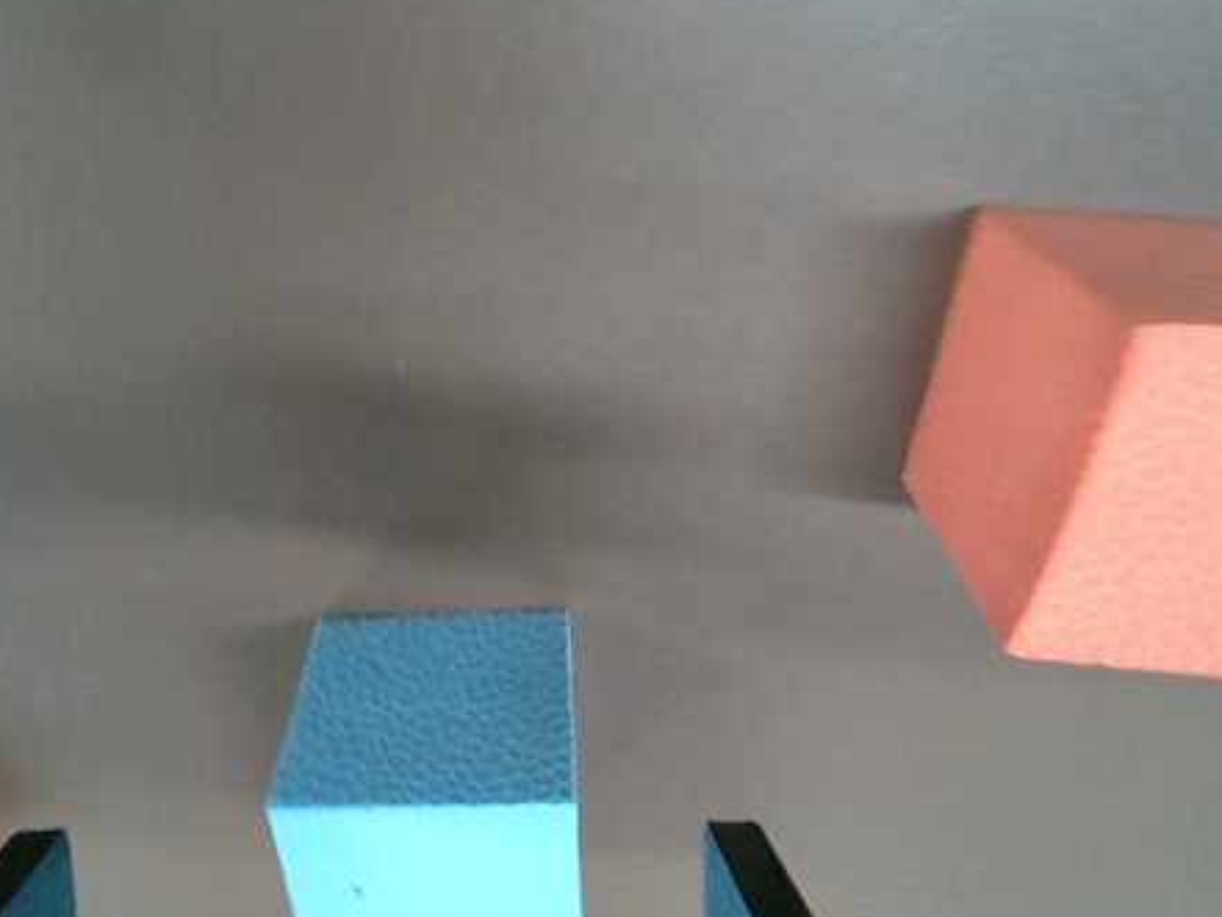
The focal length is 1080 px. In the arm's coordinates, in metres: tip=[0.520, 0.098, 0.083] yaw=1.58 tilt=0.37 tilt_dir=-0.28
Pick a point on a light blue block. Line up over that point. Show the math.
Light blue block: pixel (428, 774)
Spot straight below the gripper: (453, 535)
Error right in the image: about 0.000 m
Error up in the image: about -0.027 m
Image right, in the arm's axes = (cos(yaw), sin(yaw)) = (cos(1.58), sin(1.58)) = (-0.009, 1.000)
Image up, in the arm's axes = (-sin(yaw), cos(yaw)) = (-1.000, -0.009)
Move = error right * image right + error up * image up = 0.000 * (-0.009, 1.000) + (-0.027) * (-1.000, -0.009) = (0.027, 0.000) m
Goal = tip + move = (0.520, 0.098) + (0.027, 0.000) = (0.547, 0.098) m
Length of the move = sqrt(0.027^2 + 0.000^2) = 0.027 m
Lined up before the move (within 0.02 m)? 0.027 >= 0.02, so no
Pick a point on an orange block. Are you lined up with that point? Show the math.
Orange block: pixel (1123, 469)
Spot straight below the gripper: (453, 535)
Error right in the image: about 0.107 m
Error up in the image: about 0.053 m
Image right, in the arm's axes = (cos(yaw), sin(yaw)) = (cos(1.58), sin(1.58)) = (-0.009, 1.000)
Image up, in the arm's axes = (-sin(yaw), cos(yaw)) = (-1.000, -0.009)
Move = error right * image right + error up * image up = 0.107 * (-0.009, 1.000) + 0.053 * (-1.000, -0.009) = (-0.054, 0.107) m
Goal = tip + move = (0.520, 0.098) + (-0.054, 0.107) = (0.466, 0.205) m
Length of the move = sqrt((-0.054)^2 + 0.107^2) = 0.120 m
Lined up (within 0.02 m)? 0.120 >= 0.02, so no
